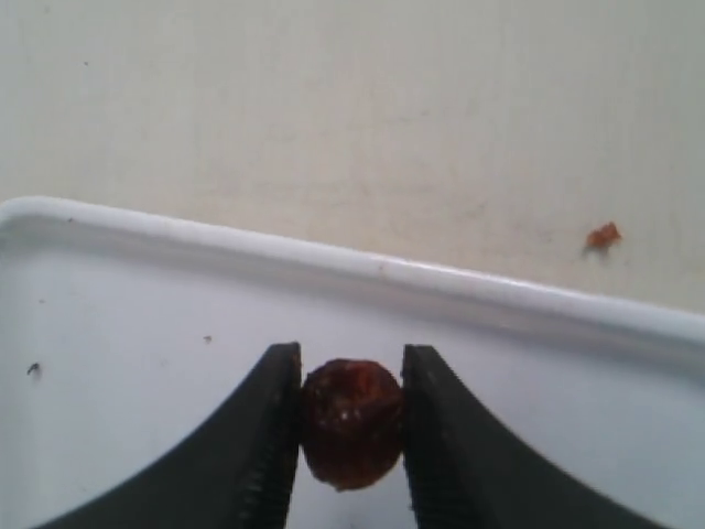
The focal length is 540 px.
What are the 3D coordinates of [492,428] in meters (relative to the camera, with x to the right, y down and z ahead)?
(0.022, 0.029, 0.083)

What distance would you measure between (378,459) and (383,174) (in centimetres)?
8.1

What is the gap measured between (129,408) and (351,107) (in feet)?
0.440

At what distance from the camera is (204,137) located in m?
0.171

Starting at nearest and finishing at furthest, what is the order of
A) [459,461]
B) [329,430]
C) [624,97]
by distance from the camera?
[459,461]
[329,430]
[624,97]

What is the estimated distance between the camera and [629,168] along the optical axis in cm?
14.2

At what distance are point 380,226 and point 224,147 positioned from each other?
0.181 feet

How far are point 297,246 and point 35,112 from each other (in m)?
0.104

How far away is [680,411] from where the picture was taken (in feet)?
0.489

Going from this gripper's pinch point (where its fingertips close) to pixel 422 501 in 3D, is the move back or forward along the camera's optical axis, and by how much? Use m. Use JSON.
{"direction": "back", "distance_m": 0.023}

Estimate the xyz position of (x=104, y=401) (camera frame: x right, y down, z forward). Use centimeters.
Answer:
(-9.0, 5.9, 20.1)

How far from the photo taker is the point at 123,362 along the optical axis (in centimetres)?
19.5

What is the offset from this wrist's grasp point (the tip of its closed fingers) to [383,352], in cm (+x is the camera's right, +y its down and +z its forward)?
(0.9, 0.3, 4.8)

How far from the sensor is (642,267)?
0.479 ft

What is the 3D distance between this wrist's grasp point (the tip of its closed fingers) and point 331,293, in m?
0.051

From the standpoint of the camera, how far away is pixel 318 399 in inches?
4.31

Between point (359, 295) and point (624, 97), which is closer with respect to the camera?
point (624, 97)

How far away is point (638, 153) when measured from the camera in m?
0.141

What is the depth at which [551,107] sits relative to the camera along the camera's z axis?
144 mm

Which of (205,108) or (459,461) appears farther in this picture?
(205,108)

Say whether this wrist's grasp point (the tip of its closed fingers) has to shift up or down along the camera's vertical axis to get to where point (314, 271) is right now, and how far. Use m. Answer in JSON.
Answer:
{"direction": "up", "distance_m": 0.022}

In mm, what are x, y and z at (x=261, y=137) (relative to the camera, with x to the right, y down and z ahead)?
(-27, -31, 166)

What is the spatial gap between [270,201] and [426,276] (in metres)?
0.055

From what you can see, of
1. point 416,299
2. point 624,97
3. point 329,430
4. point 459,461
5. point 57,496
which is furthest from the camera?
point 57,496

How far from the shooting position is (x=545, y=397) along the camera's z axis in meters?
0.158

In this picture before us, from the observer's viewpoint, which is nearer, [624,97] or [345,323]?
[624,97]
